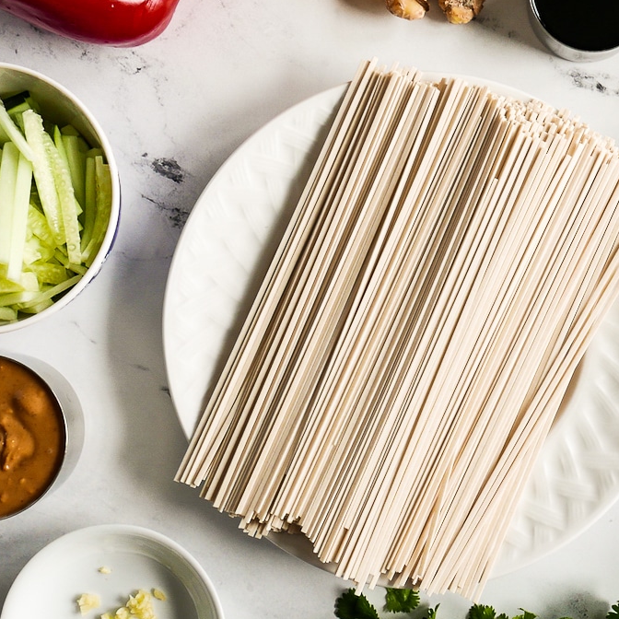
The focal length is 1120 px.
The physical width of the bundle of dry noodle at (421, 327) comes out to 12 centimetres.
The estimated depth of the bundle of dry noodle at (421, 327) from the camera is 42 centimetres.
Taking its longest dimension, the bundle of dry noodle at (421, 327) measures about 19 centimetres.
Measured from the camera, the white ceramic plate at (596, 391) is 44 centimetres away.
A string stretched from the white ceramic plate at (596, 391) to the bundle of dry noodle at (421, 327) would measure 8 centimetres.
